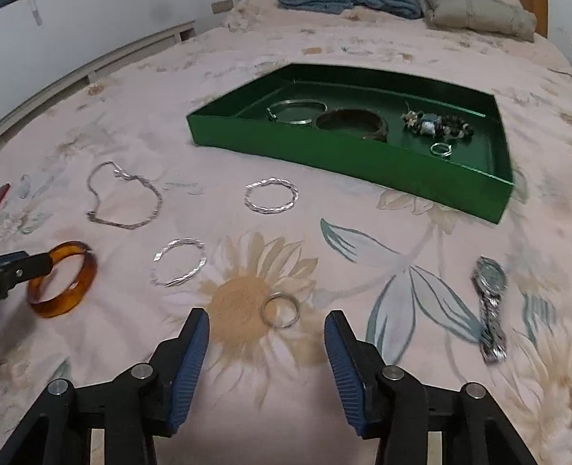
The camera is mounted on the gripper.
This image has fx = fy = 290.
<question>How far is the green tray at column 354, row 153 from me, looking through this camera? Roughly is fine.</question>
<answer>21 cm</answer>
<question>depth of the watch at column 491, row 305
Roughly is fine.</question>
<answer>13 cm</answer>
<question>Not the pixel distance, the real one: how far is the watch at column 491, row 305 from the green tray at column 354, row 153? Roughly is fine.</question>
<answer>14 cm</answer>
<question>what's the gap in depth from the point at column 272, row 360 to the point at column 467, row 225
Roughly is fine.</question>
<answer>4 cm</answer>
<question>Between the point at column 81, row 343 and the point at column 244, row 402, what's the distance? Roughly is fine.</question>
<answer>12 cm</answer>
